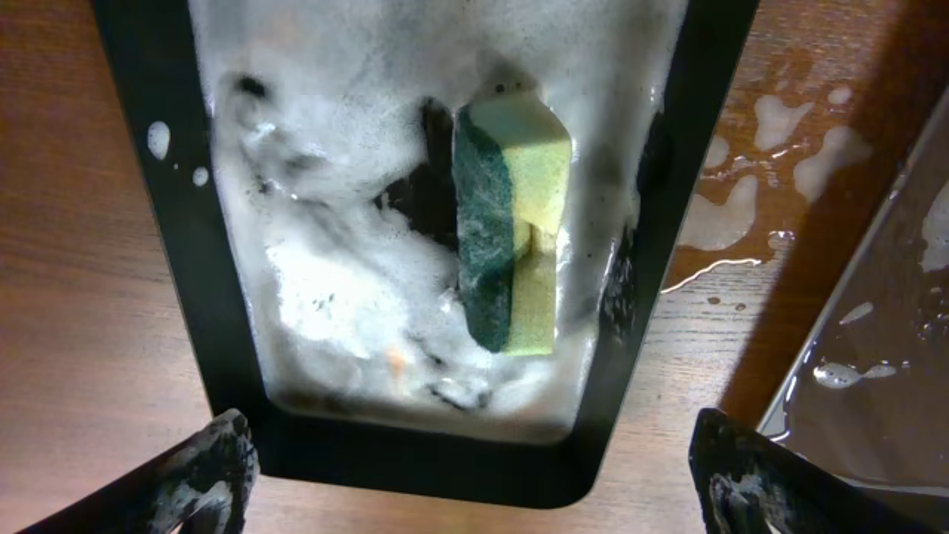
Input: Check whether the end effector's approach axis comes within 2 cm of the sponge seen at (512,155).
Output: No
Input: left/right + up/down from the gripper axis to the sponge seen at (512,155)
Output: Right: 1.2 cm and up: 3.9 cm
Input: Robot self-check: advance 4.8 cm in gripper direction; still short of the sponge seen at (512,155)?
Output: Yes
